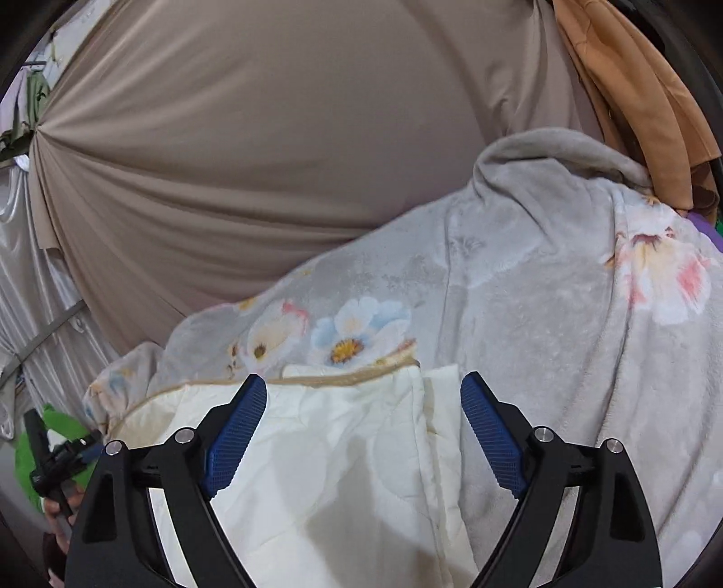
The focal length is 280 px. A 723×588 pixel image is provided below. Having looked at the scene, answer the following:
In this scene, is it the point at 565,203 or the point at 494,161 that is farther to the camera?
the point at 494,161

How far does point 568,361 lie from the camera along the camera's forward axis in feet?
0.661

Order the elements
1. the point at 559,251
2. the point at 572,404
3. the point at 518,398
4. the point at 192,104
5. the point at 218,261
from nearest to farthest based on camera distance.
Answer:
the point at 572,404 < the point at 518,398 < the point at 559,251 < the point at 192,104 < the point at 218,261

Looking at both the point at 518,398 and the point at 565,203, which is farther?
the point at 565,203

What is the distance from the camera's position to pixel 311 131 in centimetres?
47.1

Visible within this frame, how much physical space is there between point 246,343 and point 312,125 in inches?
18.25

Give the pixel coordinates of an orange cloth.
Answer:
(641, 91)

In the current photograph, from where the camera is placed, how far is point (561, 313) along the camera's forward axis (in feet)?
0.801

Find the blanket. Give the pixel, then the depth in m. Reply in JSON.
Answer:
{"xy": [542, 280], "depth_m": 0.290}

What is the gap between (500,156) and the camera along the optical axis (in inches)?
15.73

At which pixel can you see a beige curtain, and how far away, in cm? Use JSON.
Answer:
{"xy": [271, 158], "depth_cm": 49.6}

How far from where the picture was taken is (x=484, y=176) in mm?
438

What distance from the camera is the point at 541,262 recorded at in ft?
1.020

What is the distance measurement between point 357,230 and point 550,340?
488mm

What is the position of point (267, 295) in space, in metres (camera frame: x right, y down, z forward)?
(-0.232, -0.025, 0.672)

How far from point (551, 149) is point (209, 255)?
2.532ft

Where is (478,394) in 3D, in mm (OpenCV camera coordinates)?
(43, 33, 94)

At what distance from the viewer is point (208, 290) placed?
0.723 meters

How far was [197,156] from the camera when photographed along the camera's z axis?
0.469 m

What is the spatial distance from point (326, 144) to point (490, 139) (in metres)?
0.339
